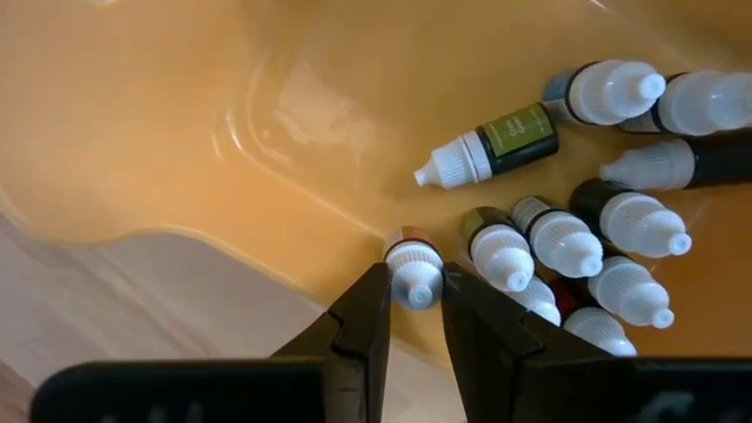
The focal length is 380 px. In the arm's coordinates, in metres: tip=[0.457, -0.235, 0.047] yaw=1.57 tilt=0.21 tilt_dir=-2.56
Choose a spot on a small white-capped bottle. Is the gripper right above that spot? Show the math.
Small white-capped bottle: pixel (414, 273)
Going straight down, the gripper lands at: (418, 277)
Gap right in the picture ≈ -0.002 m
Gap up in the picture ≈ 0.004 m
Picture right, in the arm's axes = (cos(yaw), sin(yaw)) = (cos(1.57), sin(1.57)) = (0.001, 1.000)
Picture up, in the arm's axes = (-sin(yaw), cos(yaw)) = (-1.000, 0.001)
Move = gap right * picture right + gap up * picture up = -0.002 * (0.001, 1.000) + 0.004 * (-1.000, 0.001) = (-0.004, -0.002) m
Target = tip + move = (0.457, -0.235) + (-0.004, -0.002) = (0.453, -0.237) m
Length of the move = sqrt((-0.004)^2 + (-0.002)^2) = 0.004 m
Lined up (within 0.02 m)? 0.004 < 0.02, so yes
